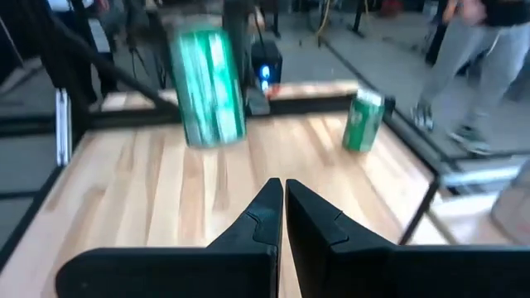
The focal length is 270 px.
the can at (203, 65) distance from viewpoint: 24.9 cm.
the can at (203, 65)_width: 6.1 cm.
